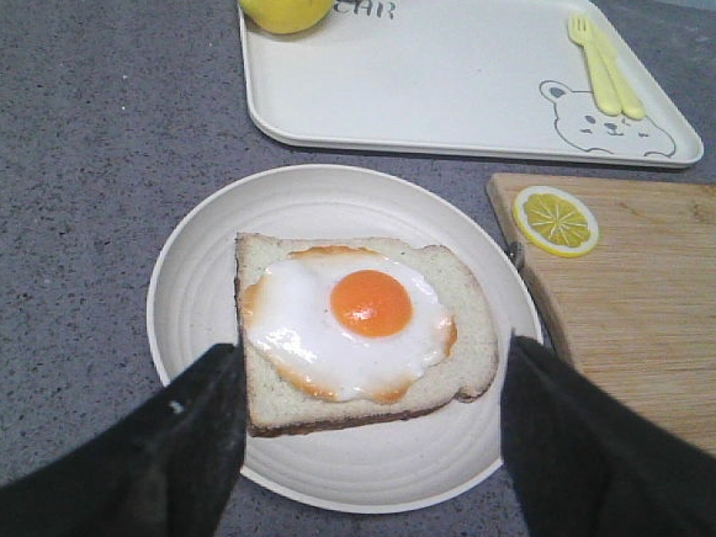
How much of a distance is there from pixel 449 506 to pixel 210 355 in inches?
8.23

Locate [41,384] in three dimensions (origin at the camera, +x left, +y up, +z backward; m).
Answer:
(0.138, -0.050, -0.272)

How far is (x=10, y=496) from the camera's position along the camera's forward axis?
70mm

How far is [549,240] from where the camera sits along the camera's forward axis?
376mm

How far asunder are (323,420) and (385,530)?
0.174 feet

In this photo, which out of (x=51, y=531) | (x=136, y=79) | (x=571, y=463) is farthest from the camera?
(x=136, y=79)

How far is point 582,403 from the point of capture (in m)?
0.09

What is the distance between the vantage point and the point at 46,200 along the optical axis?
33.2cm

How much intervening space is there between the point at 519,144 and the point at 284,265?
0.794 feet

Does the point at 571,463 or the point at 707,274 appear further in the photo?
the point at 707,274

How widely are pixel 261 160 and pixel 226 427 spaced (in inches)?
12.01

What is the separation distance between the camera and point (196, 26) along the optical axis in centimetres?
46.1

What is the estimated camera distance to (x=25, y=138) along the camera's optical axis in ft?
1.17

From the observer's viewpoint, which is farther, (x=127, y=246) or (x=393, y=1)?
(x=393, y=1)

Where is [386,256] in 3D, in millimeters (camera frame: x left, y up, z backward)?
(-16, 6, -332)

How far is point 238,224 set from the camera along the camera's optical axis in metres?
0.34

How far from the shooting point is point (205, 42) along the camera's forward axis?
1.477 feet

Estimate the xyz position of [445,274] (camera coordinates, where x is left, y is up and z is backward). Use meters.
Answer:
(-0.049, -0.003, -0.336)

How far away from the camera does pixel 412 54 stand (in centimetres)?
50.4

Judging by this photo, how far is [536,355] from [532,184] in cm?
32.7

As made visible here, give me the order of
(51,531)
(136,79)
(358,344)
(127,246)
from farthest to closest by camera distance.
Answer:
(136,79) > (127,246) > (358,344) > (51,531)

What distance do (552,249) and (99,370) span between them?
261 millimetres
